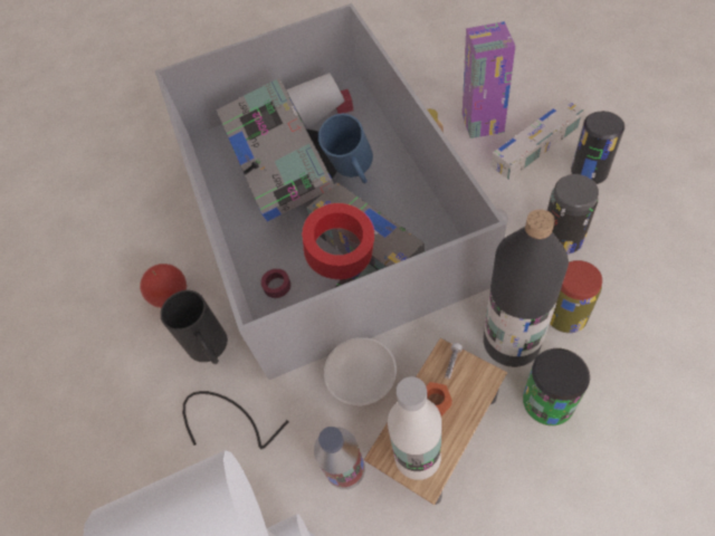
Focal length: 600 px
Input: I want to know how far the bottle at pixel [524, 290] is from the camera.
Output: 72.8 cm from the camera.
Input: The cup at pixel [315, 98] from the spot at [55, 519], distance?
Output: Approximately 82.1 cm.
Input: what is distance of the spot at [332, 73] to the camera
Output: Close to 127.7 cm.
Input: At what distance from the camera does the cup at pixel [315, 98] appear?
Output: Around 114.9 cm.
Input: How far away from the viewer does the spot at [142, 97] sit?
Output: That's 135.4 cm.
Input: What distance separates the spot at [315, 348] from the camera?
Output: Close to 92.4 cm.
Input: The spot at [285, 72] and the spot at [55, 519]: which one is nearer to the camera?
Output: The spot at [55, 519] is closer to the camera.
